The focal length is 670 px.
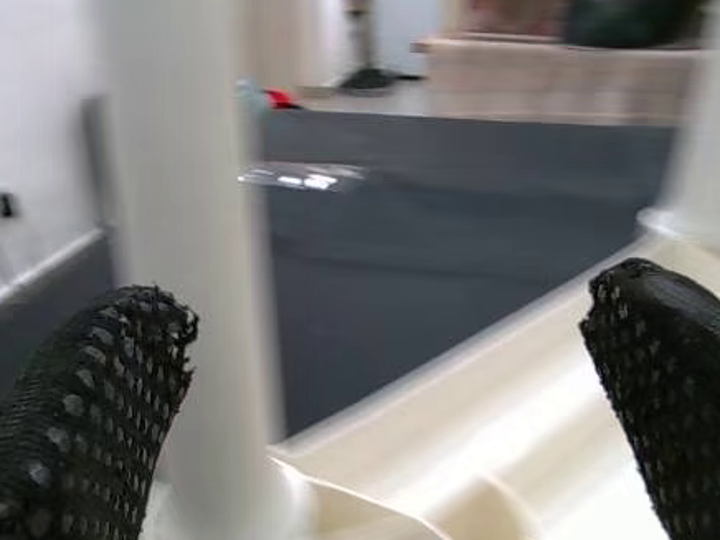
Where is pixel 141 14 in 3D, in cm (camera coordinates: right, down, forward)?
(-4.4, -5.2, 13.5)

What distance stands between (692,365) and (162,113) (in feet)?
0.369

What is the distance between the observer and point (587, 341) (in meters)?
0.099

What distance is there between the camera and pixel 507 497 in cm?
20.7

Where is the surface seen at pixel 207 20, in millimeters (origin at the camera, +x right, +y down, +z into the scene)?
(-32, -52, 140)

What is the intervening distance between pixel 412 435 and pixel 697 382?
177 mm

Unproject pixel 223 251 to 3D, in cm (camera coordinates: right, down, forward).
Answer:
(-3.2, -0.4, 15.8)

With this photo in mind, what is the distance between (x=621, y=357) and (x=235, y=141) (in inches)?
3.89

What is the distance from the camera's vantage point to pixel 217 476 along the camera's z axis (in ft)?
0.589

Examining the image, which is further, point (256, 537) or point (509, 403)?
point (509, 403)

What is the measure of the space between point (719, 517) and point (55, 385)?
0.227ft

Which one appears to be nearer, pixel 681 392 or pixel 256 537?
pixel 681 392

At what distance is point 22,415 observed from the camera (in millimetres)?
63

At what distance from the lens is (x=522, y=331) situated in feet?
0.964

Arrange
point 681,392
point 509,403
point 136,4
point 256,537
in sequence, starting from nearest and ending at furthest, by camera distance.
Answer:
point 681,392, point 136,4, point 256,537, point 509,403

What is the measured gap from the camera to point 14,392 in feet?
0.223

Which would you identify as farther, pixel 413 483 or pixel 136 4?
pixel 413 483

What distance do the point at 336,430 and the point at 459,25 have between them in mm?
1047

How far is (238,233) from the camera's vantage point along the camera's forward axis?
16.0 cm

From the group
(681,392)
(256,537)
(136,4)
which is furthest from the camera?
(256,537)

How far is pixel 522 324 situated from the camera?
0.982 ft

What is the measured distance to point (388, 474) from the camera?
232 millimetres
